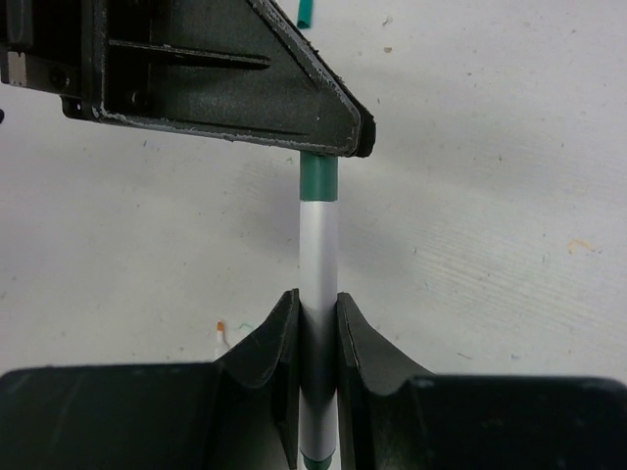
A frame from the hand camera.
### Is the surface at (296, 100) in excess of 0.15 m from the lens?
no

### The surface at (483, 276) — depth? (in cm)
I'd say 27.6 cm.

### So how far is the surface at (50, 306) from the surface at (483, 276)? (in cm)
~40.2 cm

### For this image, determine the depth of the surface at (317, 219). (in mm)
Somewhere near 125 mm.

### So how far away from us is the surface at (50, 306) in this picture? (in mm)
I'd estimate 380 mm.

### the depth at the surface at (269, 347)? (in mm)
Its depth is about 92 mm.

